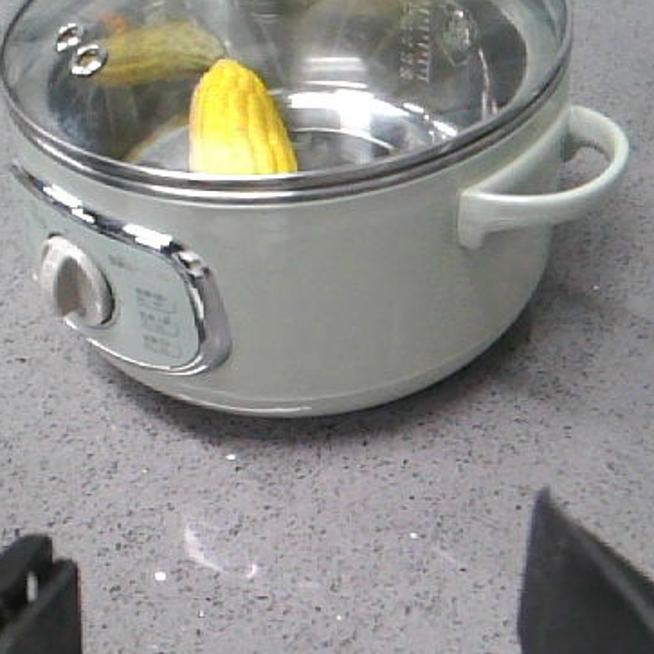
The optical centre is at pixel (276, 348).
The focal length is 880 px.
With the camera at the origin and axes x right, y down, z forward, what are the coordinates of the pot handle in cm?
(7.5, -4.8, 31.3)
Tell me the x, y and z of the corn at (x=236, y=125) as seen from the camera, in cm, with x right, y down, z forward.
(-1.9, -10.3, 41.2)
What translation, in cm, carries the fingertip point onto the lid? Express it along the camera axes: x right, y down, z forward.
(-5.5, -18.0, 34.6)
